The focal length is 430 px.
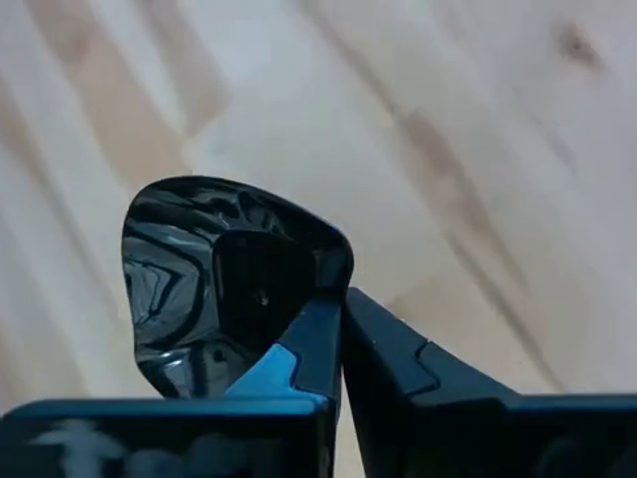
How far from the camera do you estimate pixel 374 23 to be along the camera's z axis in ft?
0.65

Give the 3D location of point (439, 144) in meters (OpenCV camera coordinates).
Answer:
(0.052, -0.041, 0.188)

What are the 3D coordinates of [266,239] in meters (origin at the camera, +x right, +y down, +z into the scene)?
(-0.014, 0.000, 0.118)

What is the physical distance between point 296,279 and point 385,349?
0.05 metres

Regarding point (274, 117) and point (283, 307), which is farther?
point (274, 117)

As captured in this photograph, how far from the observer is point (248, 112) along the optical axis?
0.718 feet

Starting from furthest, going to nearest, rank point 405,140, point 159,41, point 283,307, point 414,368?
point 159,41
point 405,140
point 283,307
point 414,368

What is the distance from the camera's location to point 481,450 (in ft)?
0.14

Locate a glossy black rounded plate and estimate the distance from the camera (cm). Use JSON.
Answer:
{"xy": [216, 287], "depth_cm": 12.4}

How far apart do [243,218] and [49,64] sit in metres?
0.23

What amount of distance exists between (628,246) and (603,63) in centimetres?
7.1

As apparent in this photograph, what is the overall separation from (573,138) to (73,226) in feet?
0.88

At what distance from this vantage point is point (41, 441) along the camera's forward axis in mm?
33

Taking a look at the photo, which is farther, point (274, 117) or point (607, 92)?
point (274, 117)

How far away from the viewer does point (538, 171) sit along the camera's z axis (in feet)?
0.58

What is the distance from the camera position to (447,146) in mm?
187

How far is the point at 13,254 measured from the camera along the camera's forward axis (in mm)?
276

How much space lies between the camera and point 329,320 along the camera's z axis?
8.5 centimetres
